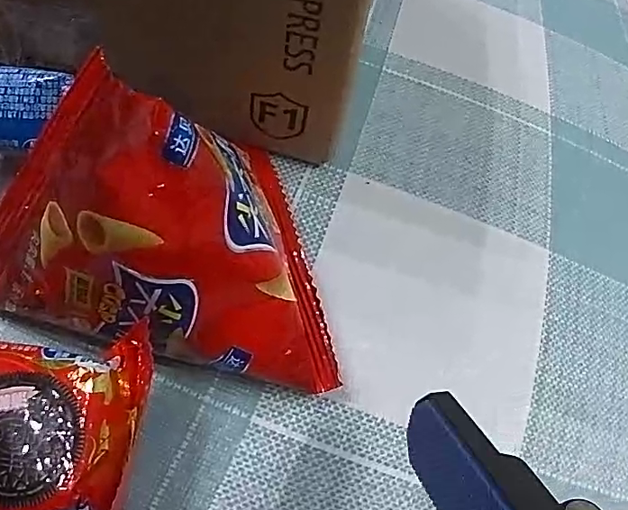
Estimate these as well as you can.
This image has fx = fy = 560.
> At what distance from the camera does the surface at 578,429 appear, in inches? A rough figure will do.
about 7 in
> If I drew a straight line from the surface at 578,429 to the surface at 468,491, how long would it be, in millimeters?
about 114 mm
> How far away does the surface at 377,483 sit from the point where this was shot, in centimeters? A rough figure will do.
about 16 cm
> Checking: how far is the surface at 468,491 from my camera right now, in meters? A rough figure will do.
about 0.09 m
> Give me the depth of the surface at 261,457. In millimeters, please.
about 158 mm
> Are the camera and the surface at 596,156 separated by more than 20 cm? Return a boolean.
true
